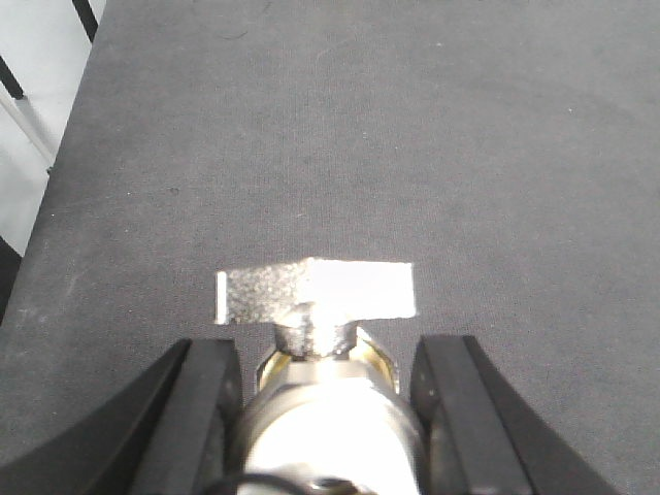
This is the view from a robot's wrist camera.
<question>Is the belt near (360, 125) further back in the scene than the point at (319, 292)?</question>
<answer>Yes</answer>
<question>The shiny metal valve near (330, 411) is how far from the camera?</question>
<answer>~9.1 centimeters</answer>
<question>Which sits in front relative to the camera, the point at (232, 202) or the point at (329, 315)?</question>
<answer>The point at (329, 315)</answer>
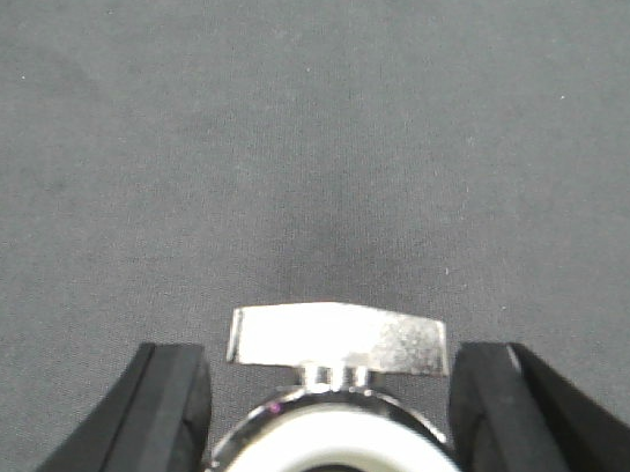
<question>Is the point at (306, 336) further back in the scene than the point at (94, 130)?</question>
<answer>No</answer>
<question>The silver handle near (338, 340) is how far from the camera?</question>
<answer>~11.1 centimeters</answer>
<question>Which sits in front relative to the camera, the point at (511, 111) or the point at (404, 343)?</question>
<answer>The point at (404, 343)</answer>
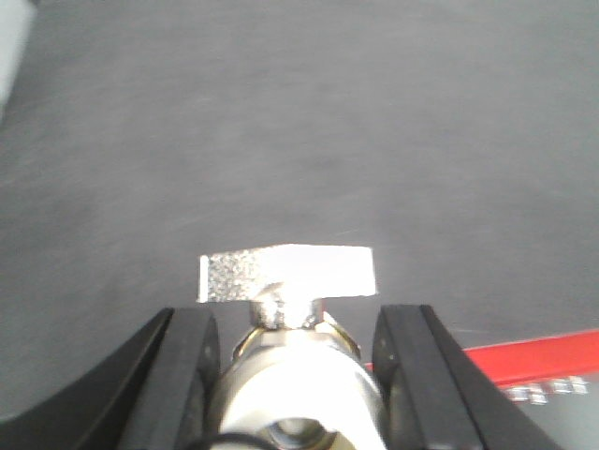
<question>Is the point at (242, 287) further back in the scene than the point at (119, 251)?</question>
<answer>No</answer>
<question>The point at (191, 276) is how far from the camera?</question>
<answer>~44.4 centimeters</answer>
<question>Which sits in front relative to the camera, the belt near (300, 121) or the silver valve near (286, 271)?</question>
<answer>The silver valve</answer>
